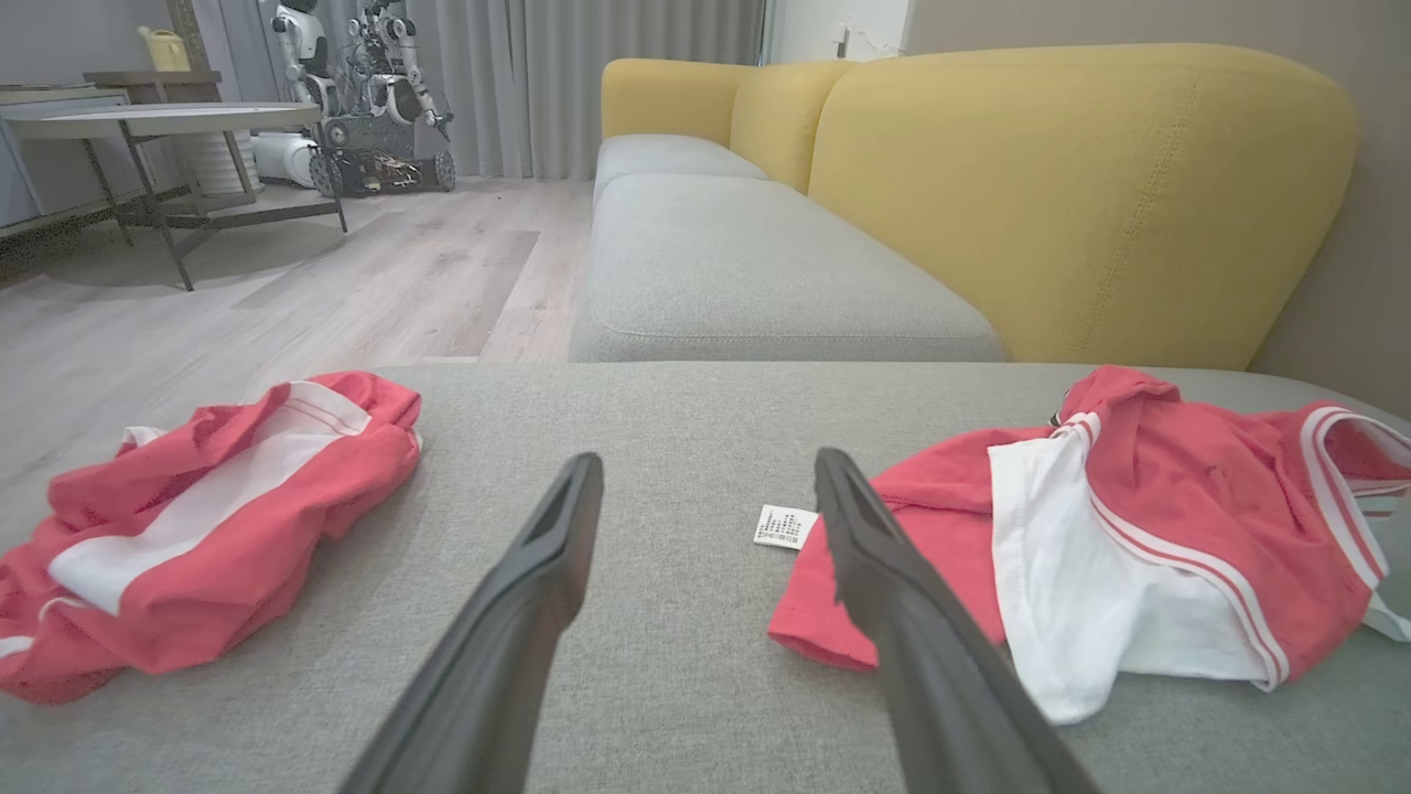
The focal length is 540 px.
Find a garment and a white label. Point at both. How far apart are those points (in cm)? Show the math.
Garment: pixel (159, 566), depth ≈ 19.2 cm
White label: pixel (786, 522), depth ≈ 28.7 cm
Gap across the image ≈ 24.8 cm
Depth gap = 28.7 - 19.2 = 9.5 cm
Straight-line distance = √(gap across the image² + depth gap²) = √(24.8² + 9.5²) = 26.6 cm
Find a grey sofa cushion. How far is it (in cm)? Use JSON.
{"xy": [736, 277], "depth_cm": 71.7}
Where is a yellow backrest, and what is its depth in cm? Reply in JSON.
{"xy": [1105, 183], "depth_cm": 60.2}
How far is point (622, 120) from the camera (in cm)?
263.6
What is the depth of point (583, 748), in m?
0.195
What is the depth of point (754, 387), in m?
0.435
